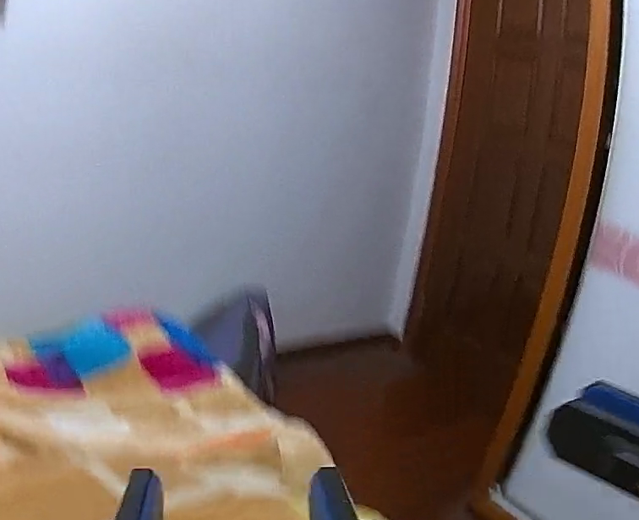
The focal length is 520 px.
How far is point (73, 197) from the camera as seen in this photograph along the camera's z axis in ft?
4.479

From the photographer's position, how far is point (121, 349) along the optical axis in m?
0.783

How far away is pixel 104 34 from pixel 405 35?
123.9 cm

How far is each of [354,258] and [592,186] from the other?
1.225 metres

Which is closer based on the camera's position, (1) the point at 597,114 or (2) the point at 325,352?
(1) the point at 597,114

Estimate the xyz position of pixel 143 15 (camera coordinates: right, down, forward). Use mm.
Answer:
(-475, -736, 1344)

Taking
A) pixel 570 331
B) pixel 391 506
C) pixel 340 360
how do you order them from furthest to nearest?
pixel 340 360 → pixel 391 506 → pixel 570 331

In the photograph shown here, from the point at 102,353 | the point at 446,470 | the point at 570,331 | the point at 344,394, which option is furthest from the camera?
the point at 344,394

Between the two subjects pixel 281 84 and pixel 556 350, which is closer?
pixel 556 350

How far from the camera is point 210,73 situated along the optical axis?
1.538m

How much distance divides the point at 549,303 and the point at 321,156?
3.409 ft

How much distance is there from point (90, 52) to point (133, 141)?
0.303 meters

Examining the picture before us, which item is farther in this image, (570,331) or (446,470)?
(446,470)

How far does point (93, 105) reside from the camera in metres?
1.330

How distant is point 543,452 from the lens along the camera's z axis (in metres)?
1.208

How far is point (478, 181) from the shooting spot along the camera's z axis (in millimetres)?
2051

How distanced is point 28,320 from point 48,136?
54.7cm

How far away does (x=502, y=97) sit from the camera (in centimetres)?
193.6

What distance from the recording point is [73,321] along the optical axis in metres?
1.457

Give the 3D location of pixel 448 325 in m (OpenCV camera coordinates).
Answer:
(0.559, 0.267, 2.189)

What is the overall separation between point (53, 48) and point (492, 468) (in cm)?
164.6

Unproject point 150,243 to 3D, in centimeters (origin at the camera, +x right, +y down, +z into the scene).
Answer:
(-52.3, -6.2, 156.5)

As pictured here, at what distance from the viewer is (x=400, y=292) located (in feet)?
7.896
